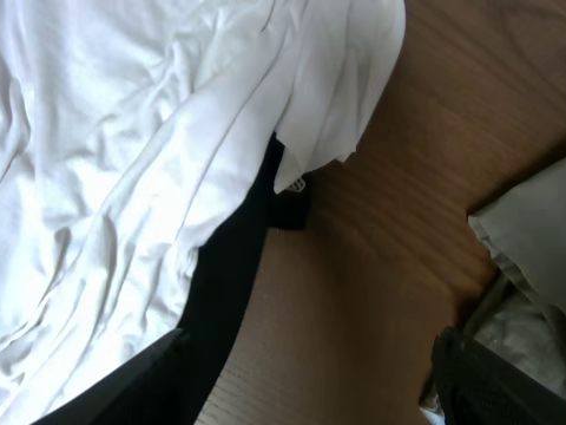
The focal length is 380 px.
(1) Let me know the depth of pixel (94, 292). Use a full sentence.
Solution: The z-distance from the camera to pixel (94, 292) is 248 millimetres.
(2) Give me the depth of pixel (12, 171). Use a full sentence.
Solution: Pixel (12, 171) appears at a camera distance of 253 millimetres.
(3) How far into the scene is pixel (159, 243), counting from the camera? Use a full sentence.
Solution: From where the picture was taken, pixel (159, 243) is about 269 millimetres away.
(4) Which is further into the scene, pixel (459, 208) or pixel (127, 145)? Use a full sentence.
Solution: Depth comparison of pixel (459, 208) and pixel (127, 145): the farther is pixel (459, 208).
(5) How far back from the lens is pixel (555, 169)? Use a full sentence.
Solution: Pixel (555, 169) appears at a camera distance of 290 millimetres.
